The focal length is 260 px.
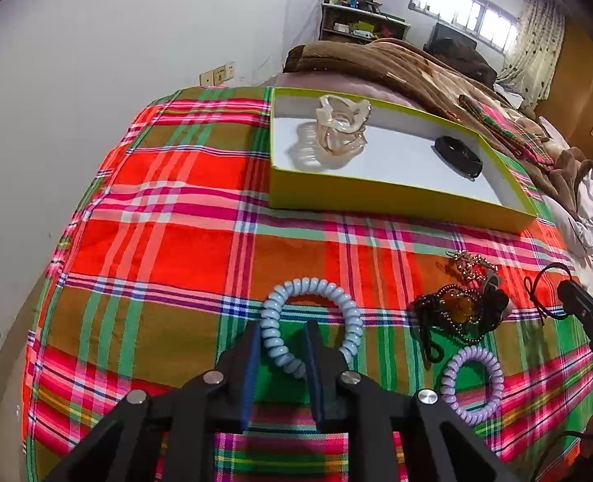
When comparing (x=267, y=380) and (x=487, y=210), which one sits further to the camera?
(x=487, y=210)

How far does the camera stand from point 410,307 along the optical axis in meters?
0.140

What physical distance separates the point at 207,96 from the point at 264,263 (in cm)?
25.2

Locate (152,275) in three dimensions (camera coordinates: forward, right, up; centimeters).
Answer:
(12.5, -8.0, -1.8)

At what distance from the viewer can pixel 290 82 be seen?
44.4 centimetres

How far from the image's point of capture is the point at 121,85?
1.825ft

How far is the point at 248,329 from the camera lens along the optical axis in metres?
0.104

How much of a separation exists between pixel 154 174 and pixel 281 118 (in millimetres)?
145

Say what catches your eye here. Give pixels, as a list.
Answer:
- pale-blue coil hair tie (311, 315)

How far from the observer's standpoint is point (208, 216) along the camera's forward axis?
6.14 inches

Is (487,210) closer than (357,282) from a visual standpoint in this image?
No

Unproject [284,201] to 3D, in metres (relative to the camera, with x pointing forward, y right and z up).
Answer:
(0.163, -0.007, 0.026)

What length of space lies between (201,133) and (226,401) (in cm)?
22.4

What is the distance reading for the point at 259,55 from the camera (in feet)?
3.860

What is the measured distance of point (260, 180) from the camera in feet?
0.606

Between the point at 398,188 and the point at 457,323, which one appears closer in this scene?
the point at 457,323

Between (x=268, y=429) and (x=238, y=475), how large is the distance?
2.9 cm

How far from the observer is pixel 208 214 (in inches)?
6.16
